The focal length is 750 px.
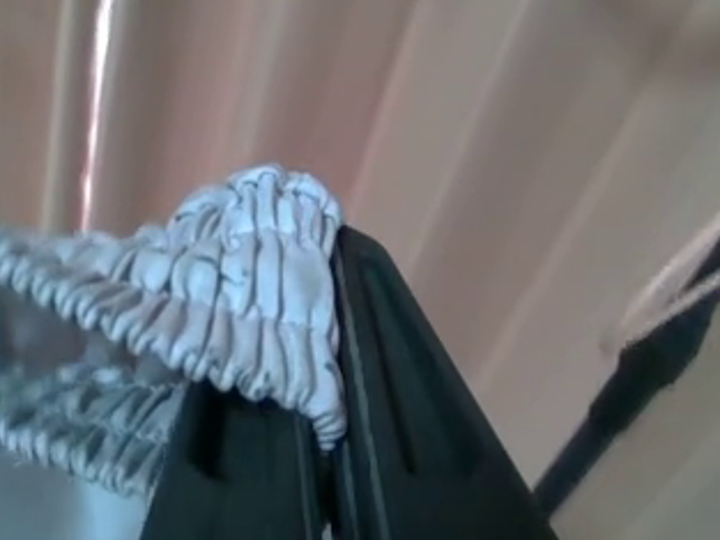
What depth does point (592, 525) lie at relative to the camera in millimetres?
845

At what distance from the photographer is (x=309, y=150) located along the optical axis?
0.670 m

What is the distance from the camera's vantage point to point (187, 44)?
680 millimetres

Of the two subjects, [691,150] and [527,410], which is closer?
[691,150]

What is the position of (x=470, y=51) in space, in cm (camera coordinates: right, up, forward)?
(9.0, 18.4, 64.9)

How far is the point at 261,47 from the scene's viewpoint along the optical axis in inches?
27.41

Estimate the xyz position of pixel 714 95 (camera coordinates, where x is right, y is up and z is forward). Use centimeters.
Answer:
(26.0, 13.1, 59.8)

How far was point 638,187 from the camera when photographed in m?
0.650

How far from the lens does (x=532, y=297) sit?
729 mm

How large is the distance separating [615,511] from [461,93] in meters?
0.473

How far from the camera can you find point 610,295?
71.3 cm

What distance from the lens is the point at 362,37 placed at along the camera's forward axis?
594 millimetres

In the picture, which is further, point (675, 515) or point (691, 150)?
point (675, 515)

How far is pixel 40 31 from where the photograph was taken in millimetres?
715

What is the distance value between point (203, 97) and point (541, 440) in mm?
501

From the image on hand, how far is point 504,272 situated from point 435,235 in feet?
0.241

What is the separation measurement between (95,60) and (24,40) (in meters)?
0.074

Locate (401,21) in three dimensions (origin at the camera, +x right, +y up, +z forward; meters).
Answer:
(0.030, 0.197, 0.601)

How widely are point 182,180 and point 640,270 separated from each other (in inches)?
17.66

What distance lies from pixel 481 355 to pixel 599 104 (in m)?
0.283

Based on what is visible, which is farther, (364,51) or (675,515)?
(675,515)
